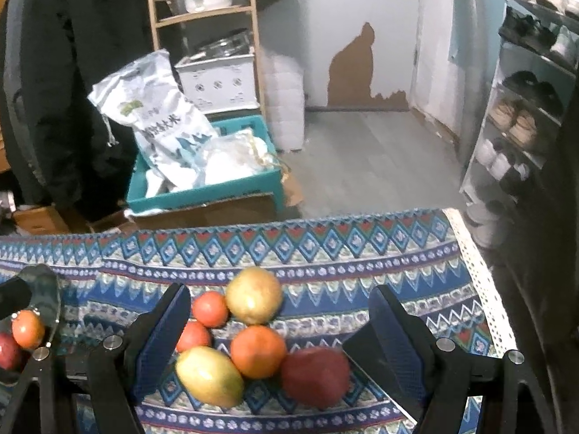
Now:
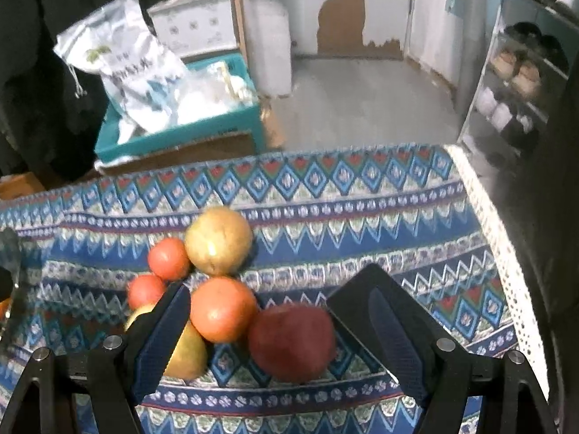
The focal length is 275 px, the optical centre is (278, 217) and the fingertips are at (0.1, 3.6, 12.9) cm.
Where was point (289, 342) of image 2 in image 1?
[311, 376]
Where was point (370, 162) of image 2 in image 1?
[379, 227]
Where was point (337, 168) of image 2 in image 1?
[351, 234]
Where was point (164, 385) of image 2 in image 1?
[204, 414]
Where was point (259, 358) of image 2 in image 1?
[287, 390]
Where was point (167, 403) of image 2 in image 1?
[206, 428]
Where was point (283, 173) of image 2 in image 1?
[305, 238]
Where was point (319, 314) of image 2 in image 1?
[335, 355]
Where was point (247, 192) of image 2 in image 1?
[275, 254]
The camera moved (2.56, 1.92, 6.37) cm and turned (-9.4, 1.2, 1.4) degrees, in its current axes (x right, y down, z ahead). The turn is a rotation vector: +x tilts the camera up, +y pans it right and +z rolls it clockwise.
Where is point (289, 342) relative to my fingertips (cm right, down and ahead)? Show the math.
Same point in image 1: (311, 376)
Lens distortion: too large to triangulate
Depth ≈ 19.0 cm
Right of the camera ≈ 0.8 cm
Down from the camera ≈ 9.3 cm
From the fingertips = (right, down, depth) − fingertips = (0.8, 9.3, 19.0) − (0.1, 3.6, 12.9) = (0.7, 5.7, 6.1) cm
Between the fingers? no
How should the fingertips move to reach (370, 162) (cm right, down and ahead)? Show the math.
Same point in image 1: (379, 227)
Lens distortion: too large to triangulate
Depth ≈ 33.9 cm
Right of the camera ≈ 12.0 cm
Down from the camera ≈ -7.2 cm
From the fingertips = (right, down, depth) − fingertips = (12.0, -7.2, 33.9) − (0.1, 3.6, 12.9) = (11.9, -10.8, 21.0) cm
Between the fingers? no
